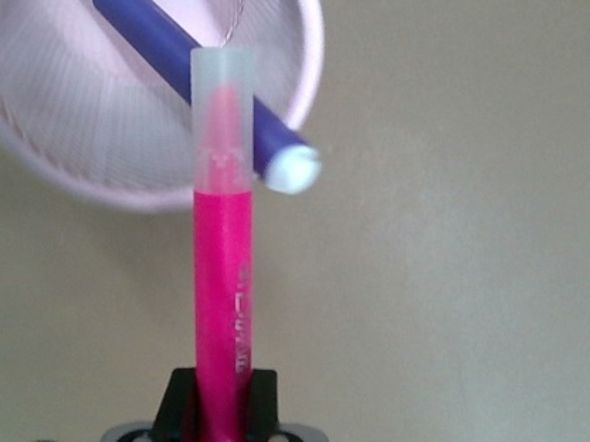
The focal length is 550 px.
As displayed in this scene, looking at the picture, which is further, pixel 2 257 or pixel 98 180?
pixel 2 257

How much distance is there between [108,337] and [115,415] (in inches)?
2.70

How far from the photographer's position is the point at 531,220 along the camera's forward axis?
13.17 inches

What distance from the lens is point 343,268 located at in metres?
0.320

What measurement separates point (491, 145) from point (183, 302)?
0.188 metres

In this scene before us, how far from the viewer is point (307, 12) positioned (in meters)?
0.140

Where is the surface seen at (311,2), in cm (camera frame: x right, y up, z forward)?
(0.4, 5.6, 13.9)

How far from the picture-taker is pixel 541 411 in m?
0.459

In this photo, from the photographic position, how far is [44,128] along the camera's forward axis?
155 millimetres

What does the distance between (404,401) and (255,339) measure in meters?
0.140

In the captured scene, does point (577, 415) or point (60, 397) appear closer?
point (60, 397)

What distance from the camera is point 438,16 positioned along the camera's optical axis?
0.249m

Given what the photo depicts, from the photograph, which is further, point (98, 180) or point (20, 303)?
point (20, 303)

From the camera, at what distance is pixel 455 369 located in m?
0.400

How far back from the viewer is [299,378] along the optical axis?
366 millimetres

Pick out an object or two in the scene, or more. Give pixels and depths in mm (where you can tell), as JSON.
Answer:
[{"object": "magenta pen", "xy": [223, 289], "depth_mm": 136}, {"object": "dark purple pen", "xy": [186, 57]}]

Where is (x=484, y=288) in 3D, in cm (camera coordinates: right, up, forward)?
(12.0, -4.3, 35.8)

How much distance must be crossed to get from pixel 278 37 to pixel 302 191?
12.3cm
